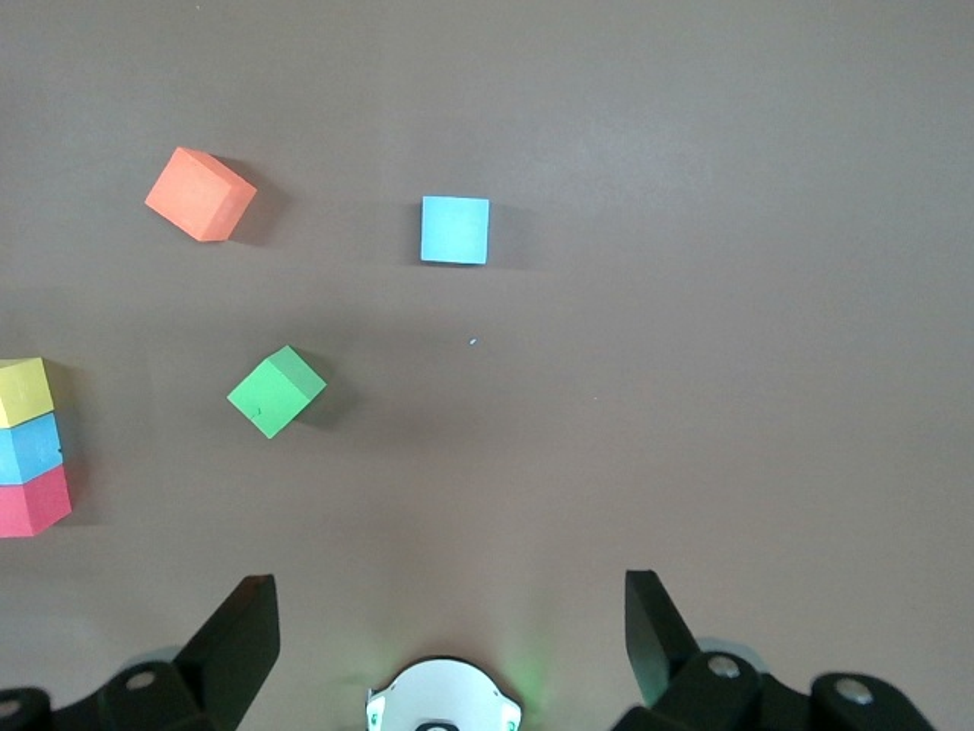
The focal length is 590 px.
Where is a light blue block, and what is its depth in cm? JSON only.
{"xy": [454, 221], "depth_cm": 54.0}
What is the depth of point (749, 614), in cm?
69.7
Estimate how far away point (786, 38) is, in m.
0.554
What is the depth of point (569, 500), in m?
0.665
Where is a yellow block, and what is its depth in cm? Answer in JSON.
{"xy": [25, 392], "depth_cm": 60.3}
